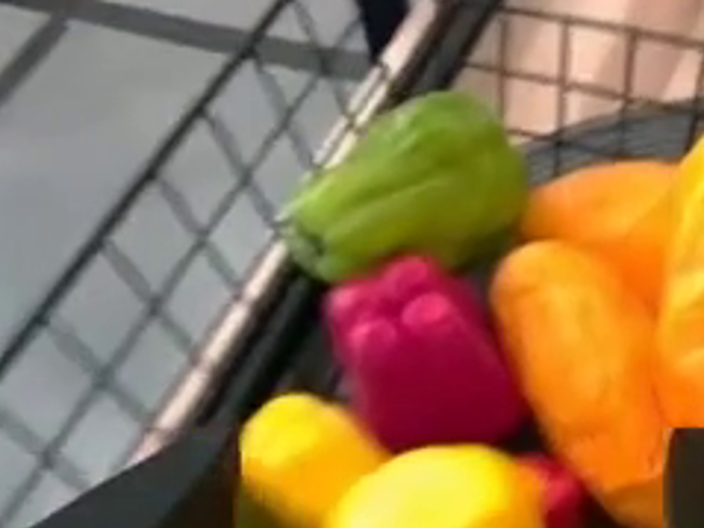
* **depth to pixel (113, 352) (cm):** 146
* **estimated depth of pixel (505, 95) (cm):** 46
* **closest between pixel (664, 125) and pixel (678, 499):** pixel (678, 499)
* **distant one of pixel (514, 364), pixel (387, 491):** pixel (514, 364)
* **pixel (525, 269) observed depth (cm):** 33
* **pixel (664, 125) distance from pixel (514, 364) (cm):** 16
